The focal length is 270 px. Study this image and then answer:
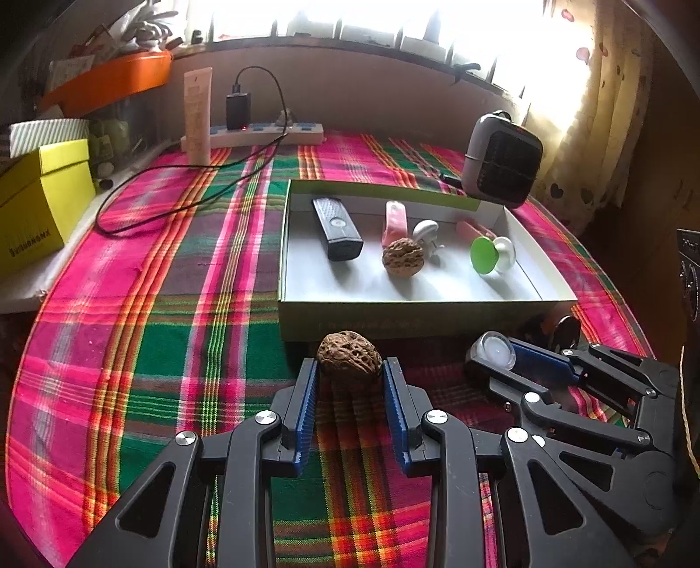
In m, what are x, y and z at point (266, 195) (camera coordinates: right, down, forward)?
(-0.087, -0.105, 0.257)

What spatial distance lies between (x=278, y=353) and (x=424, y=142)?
0.635 metres

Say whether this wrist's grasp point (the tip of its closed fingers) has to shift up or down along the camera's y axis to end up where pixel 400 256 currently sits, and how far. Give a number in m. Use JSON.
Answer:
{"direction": "up", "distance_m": 0.063}

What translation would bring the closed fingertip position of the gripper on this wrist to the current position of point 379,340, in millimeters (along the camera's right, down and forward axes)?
(18, -8, 33)

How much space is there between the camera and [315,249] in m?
0.208

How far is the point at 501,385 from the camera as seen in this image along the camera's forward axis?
114 mm

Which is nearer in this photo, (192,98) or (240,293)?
(240,293)

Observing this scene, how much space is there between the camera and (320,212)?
0.209 meters

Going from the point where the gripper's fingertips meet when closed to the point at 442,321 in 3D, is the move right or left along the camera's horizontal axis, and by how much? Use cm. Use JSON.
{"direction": "right", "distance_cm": 5.6}

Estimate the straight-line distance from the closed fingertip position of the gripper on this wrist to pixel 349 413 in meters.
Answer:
0.026

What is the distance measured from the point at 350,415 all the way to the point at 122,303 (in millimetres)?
177

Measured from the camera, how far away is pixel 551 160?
0.568 meters

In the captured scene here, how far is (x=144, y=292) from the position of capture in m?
0.158

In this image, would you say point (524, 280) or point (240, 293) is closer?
point (240, 293)

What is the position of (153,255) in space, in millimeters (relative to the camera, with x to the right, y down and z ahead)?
(-166, -35, 182)

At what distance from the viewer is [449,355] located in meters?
0.163

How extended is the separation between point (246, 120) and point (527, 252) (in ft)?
1.532

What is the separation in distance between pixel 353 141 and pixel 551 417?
1.662ft

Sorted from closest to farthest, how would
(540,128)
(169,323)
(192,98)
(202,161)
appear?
(169,323)
(192,98)
(202,161)
(540,128)

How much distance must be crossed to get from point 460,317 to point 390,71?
585 mm

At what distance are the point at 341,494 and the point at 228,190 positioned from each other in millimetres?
295

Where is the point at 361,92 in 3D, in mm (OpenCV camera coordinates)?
(24, -448, 468)

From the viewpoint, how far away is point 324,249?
8.29 inches

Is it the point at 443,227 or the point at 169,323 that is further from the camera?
the point at 443,227

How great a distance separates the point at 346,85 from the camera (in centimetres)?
45.1

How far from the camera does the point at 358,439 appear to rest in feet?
0.400

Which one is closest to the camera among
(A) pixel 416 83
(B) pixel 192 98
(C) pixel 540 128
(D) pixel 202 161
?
(B) pixel 192 98
